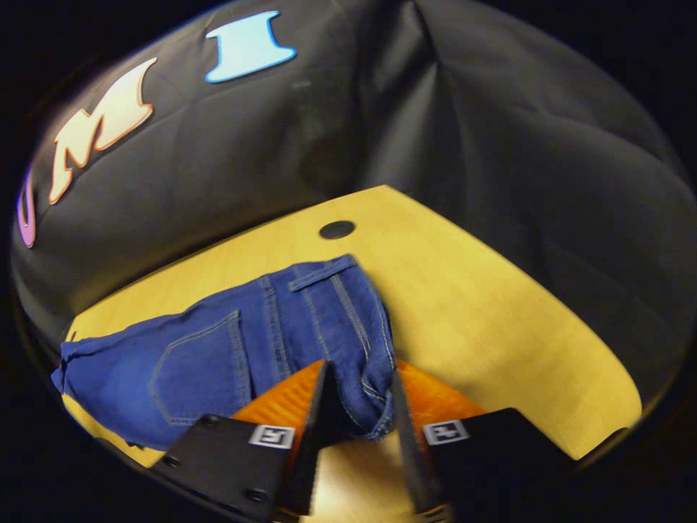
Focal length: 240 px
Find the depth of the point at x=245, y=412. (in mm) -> Around 73 millimetres.
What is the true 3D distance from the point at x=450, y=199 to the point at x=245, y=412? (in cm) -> Looks like 63.6 centimetres.
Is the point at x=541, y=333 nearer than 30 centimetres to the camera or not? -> Yep.
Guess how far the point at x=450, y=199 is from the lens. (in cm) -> About 55.7 centimetres.
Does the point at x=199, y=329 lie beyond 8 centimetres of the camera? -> Yep.
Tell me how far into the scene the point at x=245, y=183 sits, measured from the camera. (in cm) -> Roughly 37.8 centimetres from the viewpoint.
